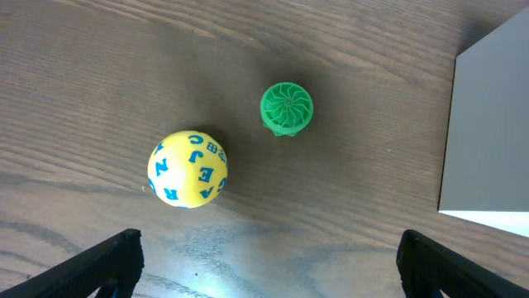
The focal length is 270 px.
Prompt: After a 90-degree counterclockwise rotation of the image, is the yellow ball seen at (188, 161) positioned above or below the green toy seen at (287, 108)?
Response: below

Prompt: Which way, left or right in the image, would the green toy seen at (287, 108) be shoved if the yellow ball seen at (188, 161) were pushed straight into it?
Response: right

